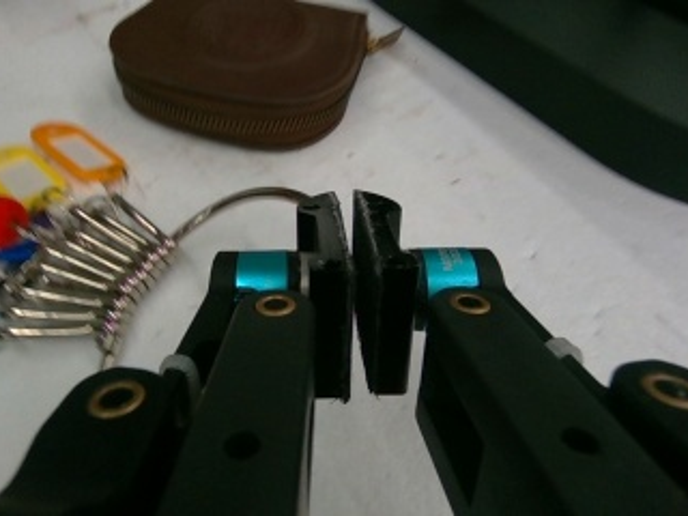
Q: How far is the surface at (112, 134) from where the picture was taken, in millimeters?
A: 197
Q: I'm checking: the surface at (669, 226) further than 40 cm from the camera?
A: nope
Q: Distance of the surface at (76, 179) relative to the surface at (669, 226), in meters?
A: 0.232
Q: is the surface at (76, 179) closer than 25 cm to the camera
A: yep
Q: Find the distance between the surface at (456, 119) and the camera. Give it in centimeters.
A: 21.6
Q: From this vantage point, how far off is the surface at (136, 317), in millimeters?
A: 149
